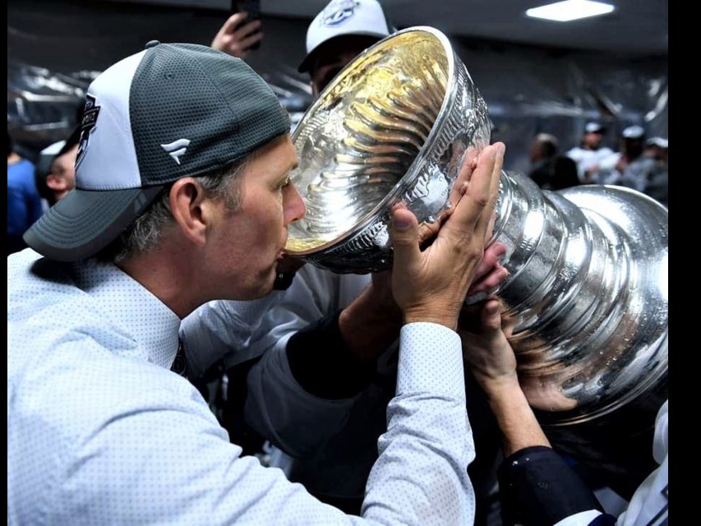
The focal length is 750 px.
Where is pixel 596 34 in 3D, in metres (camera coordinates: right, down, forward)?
(1.87, -1.74, 5.73)

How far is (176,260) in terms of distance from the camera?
0.73m

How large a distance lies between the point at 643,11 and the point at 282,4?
85.4 inches

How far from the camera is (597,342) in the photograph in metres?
0.94

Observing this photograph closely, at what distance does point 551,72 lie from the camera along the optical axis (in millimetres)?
6425

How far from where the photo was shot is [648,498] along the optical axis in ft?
2.31

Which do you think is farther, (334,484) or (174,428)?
(334,484)

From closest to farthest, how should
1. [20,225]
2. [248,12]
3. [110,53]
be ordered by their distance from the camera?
[248,12], [20,225], [110,53]

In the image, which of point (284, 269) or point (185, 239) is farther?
point (284, 269)

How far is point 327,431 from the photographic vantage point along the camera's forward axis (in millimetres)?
1105

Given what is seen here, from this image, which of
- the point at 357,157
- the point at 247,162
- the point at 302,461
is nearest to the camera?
the point at 247,162

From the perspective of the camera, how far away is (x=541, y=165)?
16.0 ft

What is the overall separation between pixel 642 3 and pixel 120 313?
4.30m

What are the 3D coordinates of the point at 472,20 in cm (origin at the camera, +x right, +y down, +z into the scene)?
(78, -155, 480)

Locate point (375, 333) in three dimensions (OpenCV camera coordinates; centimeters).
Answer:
(3, 10, 102)

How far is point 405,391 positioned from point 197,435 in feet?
0.72

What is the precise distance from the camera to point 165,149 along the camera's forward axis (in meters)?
0.67

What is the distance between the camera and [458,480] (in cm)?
70

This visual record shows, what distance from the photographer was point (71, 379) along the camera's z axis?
1.95ft

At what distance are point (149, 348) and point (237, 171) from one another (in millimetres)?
195

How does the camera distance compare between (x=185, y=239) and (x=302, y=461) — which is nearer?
(x=185, y=239)

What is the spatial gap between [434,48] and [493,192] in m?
0.20

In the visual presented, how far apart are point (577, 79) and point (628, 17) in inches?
70.2
